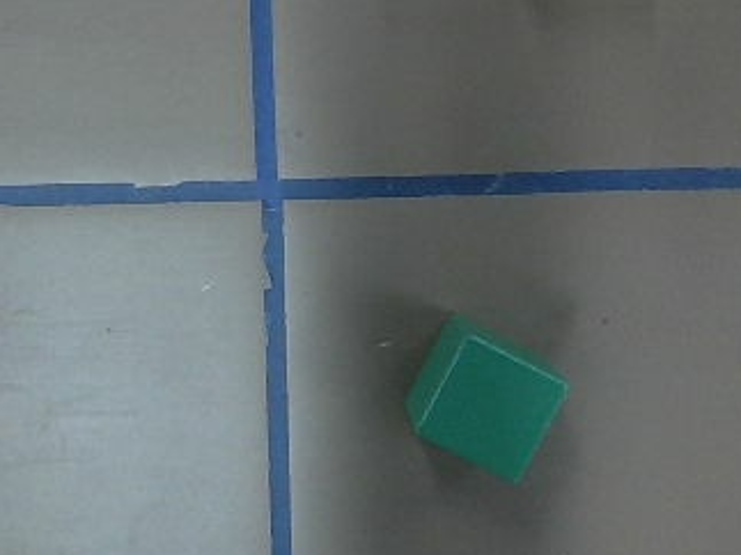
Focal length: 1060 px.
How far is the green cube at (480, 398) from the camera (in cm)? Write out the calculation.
Actual span ≈ 6.0 cm
Edge pixels: (422, 367), (545, 433)
Apparent span = √((545 − 422)² + (433 − 367)²) = 140 px
Depth = focal length × actual span / apparent span = 1060 × 6.0 / 140 = 45.4 cm
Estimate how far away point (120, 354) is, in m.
0.505
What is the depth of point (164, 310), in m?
0.502
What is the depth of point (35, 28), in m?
0.490
